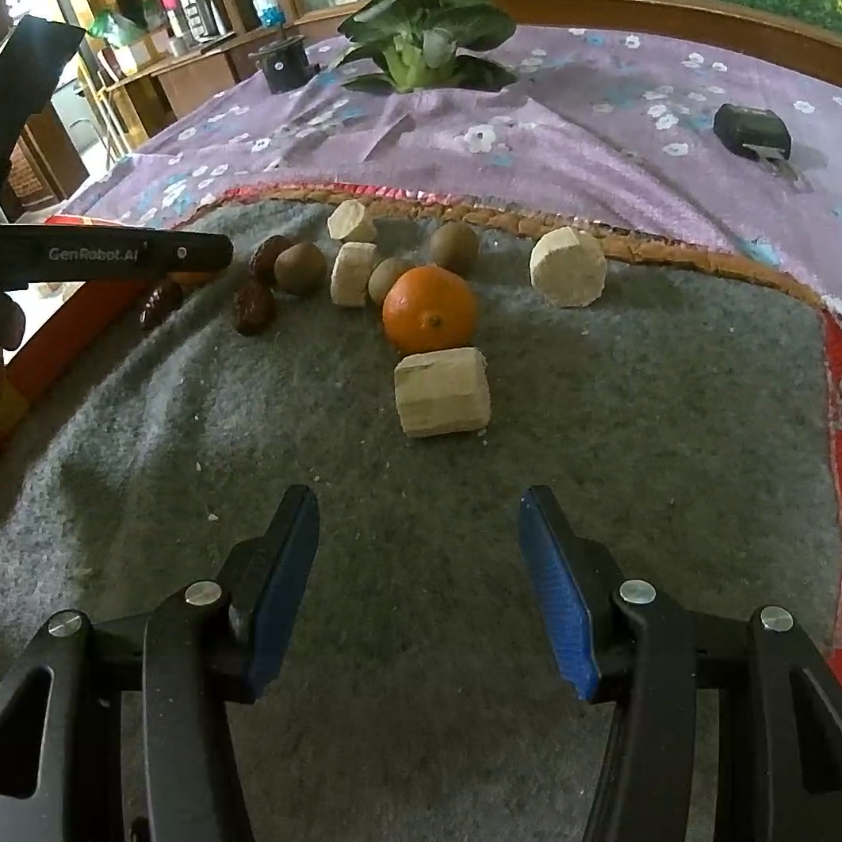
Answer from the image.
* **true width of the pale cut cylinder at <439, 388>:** 2.9 centimetres
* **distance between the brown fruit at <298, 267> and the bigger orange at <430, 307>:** 8.0 centimetres
